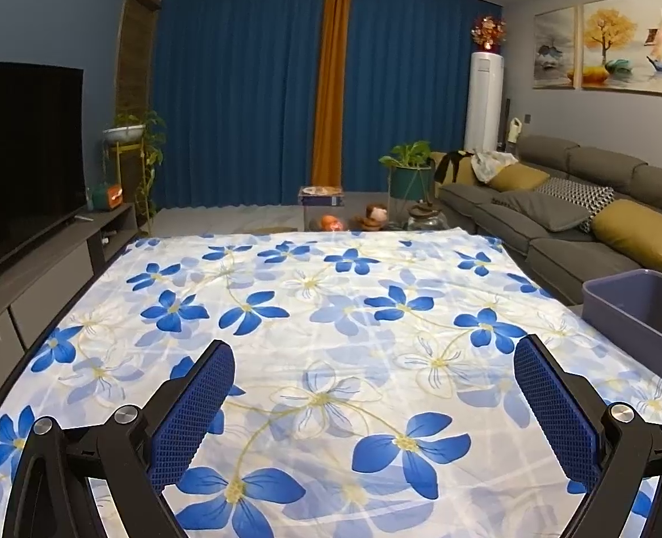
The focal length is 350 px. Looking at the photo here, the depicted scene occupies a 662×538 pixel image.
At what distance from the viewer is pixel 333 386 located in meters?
0.342

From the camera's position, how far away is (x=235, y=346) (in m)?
0.397

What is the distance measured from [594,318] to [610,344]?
2.02 inches

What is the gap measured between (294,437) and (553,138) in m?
3.073

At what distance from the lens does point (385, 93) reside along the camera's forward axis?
3.110 metres

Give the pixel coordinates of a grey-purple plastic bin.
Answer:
(640, 317)

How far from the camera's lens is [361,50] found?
9.548 feet

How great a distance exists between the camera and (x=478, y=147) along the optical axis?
10.257ft

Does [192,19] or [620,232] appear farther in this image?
[192,19]

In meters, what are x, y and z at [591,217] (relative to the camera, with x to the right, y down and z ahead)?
(1.535, -0.290, 1.607)

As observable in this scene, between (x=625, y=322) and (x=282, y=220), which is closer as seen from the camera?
(x=625, y=322)

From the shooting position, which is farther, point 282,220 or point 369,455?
point 282,220

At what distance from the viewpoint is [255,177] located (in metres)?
3.317

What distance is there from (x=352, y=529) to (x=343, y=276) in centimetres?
41.6

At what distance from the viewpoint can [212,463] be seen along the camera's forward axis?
0.806 feet

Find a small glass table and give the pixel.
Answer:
[322,203]

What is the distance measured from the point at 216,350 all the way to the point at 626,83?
283.7 centimetres

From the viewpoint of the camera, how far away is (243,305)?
483mm

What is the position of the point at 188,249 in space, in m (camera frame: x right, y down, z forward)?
(-0.290, -0.035, 0.661)
